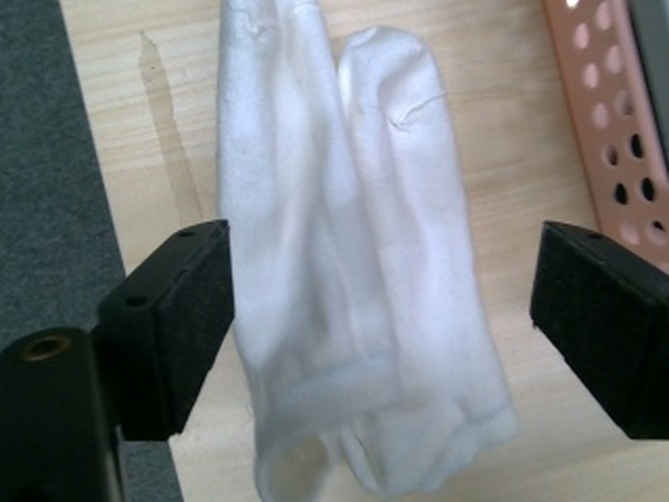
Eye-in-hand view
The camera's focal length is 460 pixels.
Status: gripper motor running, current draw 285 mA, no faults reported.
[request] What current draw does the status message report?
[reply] 285 mA
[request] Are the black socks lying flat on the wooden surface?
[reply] The socks on the wooden surface are white, not black.
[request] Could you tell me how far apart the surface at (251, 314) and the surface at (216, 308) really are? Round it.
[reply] 0.09 m.
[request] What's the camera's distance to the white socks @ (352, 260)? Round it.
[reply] 0.17 m.
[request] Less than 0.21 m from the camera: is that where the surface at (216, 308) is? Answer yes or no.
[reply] Yes.
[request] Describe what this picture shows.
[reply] A pair of white socks lies on a light wooden surface between two black gripper jaws, with a pink perforated container at one edge and dark grey fabric-like material at the other.
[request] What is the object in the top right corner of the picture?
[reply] It is a pink container with round holes in its side.
